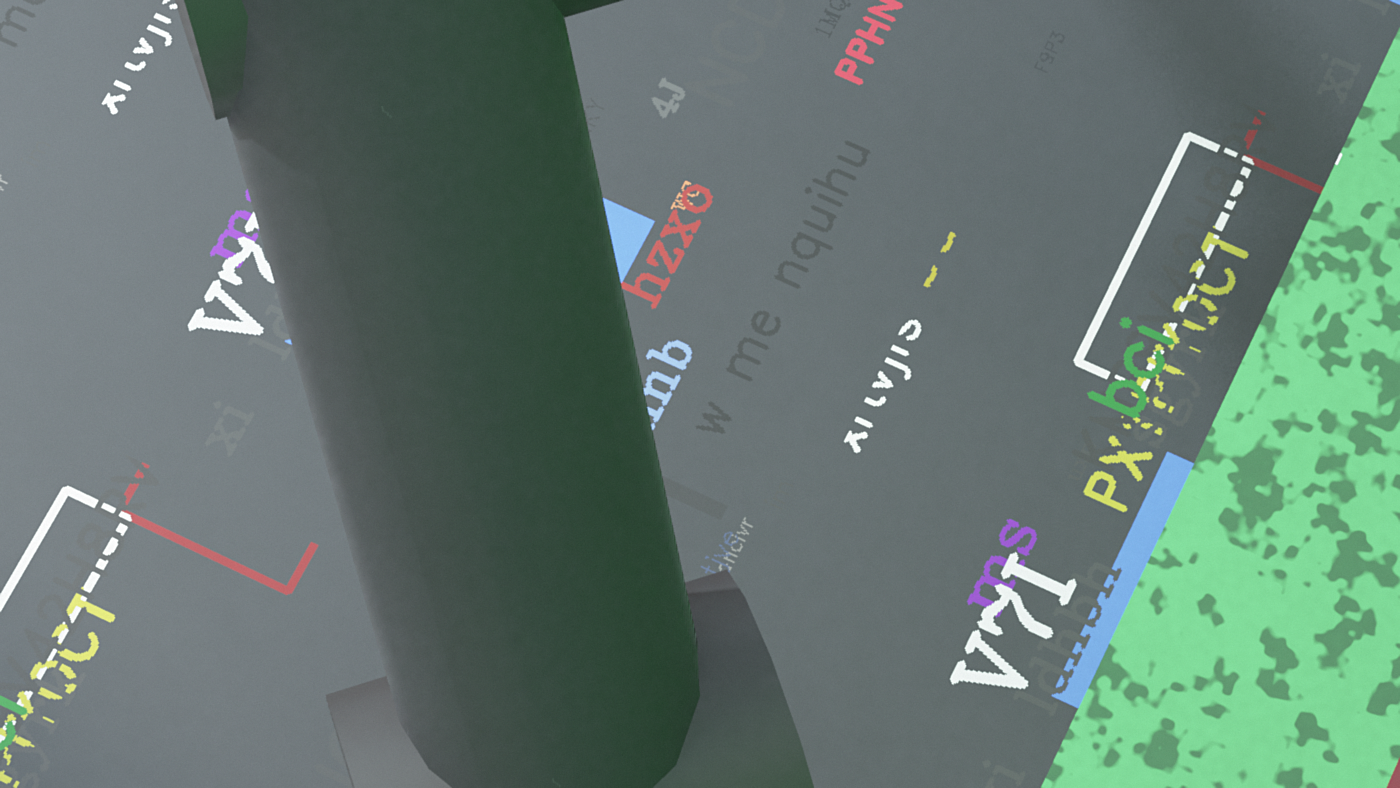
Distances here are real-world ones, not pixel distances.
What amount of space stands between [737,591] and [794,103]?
0.211 metres

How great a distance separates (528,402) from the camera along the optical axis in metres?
0.508

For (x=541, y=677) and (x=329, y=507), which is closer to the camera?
(x=541, y=677)

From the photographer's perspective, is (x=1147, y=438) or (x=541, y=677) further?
(x=1147, y=438)

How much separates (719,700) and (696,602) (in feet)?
0.064

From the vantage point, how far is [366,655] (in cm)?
72.9

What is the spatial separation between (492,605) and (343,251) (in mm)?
61

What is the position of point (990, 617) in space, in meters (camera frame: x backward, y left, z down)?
(-0.732, -0.054, 0.041)

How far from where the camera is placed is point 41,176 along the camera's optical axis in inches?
30.06

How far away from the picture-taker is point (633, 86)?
771 millimetres

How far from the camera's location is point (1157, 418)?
29.38 inches

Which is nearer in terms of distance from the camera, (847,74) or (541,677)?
(541,677)

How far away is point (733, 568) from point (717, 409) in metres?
0.032

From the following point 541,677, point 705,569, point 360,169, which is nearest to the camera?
point 360,169

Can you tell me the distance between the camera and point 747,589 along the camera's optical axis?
0.734 meters

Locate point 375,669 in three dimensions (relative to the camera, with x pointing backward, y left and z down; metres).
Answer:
(-0.728, 0.060, 0.051)

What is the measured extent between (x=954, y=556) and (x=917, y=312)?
4.9cm

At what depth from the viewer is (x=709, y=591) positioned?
0.579m

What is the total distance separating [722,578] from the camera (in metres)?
0.583

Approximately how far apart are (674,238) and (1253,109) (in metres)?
0.116

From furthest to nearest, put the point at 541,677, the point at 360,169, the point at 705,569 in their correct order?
the point at 705,569, the point at 541,677, the point at 360,169

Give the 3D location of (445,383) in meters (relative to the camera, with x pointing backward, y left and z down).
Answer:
(-0.502, 0.032, -0.001)

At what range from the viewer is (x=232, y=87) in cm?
48.1
